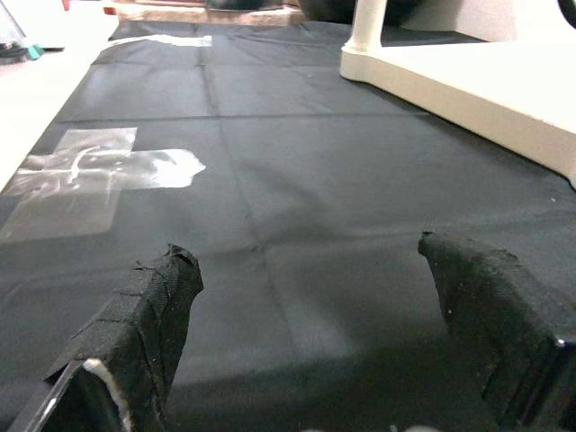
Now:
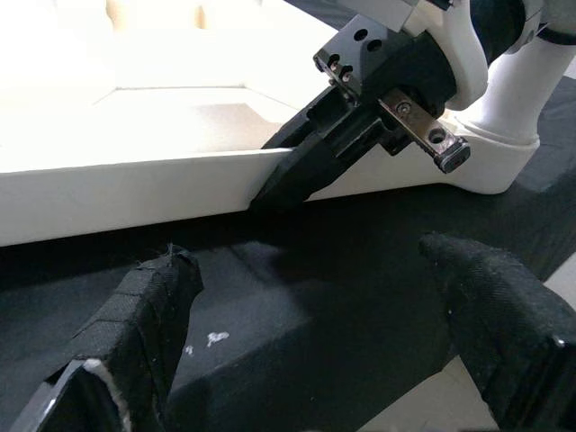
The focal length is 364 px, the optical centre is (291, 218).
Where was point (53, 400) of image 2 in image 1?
on the gripper
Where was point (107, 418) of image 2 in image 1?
on the gripper
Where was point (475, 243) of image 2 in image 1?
on the gripper
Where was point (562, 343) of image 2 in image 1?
on the gripper
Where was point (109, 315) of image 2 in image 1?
on the gripper
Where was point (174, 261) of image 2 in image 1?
on the gripper
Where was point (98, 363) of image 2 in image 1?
on the gripper
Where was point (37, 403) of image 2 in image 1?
on the gripper
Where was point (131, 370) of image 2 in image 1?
on the gripper
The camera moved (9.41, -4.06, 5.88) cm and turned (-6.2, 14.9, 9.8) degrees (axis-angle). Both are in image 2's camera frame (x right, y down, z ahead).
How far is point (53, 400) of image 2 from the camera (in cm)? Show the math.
Same point in image 1: it moves with the camera, so can't triangulate
Depth ≈ 5.3 cm
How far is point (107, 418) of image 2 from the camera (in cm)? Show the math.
Same point in image 1: it moves with the camera, so can't triangulate
Depth ≈ 6.1 cm
